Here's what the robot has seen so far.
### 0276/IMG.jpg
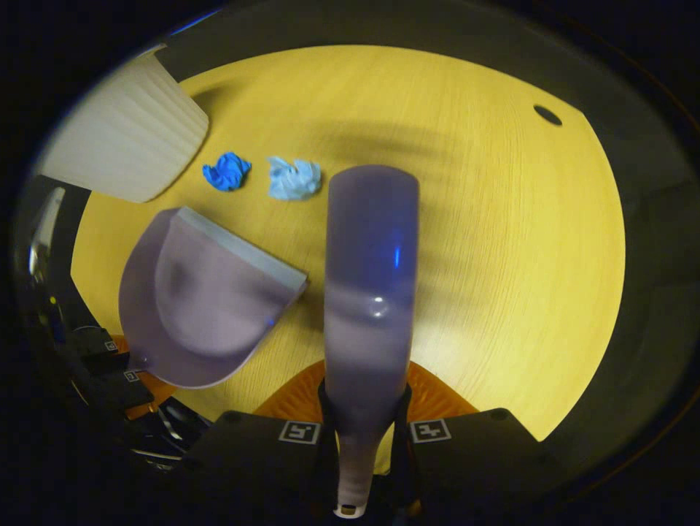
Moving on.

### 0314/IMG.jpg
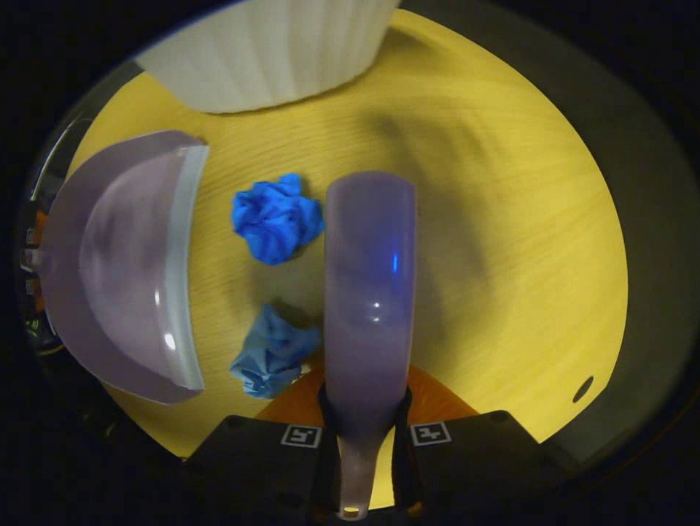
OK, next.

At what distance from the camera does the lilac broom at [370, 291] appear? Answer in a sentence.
In this image, the depth of the lilac broom at [370, 291] is roughly 3.2 in.
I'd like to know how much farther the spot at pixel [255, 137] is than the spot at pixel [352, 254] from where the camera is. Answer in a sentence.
Along the optical axis, the spot at pixel [255, 137] is offset behind the spot at pixel [352, 254] by 1.8 in.
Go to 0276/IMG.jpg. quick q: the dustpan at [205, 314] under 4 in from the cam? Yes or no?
No
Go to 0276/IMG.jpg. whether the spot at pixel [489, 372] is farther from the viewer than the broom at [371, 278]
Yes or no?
Yes
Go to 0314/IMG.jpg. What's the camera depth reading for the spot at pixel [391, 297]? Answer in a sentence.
Measured from the camera, the spot at pixel [391, 297] is 3.2 in away.
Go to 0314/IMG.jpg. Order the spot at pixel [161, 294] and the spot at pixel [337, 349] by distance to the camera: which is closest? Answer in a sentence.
Weighing the spot at pixel [161, 294] against the spot at pixel [337, 349] for camera distance, the nearer is the spot at pixel [337, 349].
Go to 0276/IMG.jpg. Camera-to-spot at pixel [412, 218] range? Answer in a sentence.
The distance from the camera to the spot at pixel [412, 218] comes out to 3.4 in.
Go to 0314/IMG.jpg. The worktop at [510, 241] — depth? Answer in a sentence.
The worktop at [510, 241] has a depth from the camera of 5.5 in.
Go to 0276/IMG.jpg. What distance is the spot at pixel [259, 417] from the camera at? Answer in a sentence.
The picture puts the spot at pixel [259, 417] at a depth of 2.5 in.
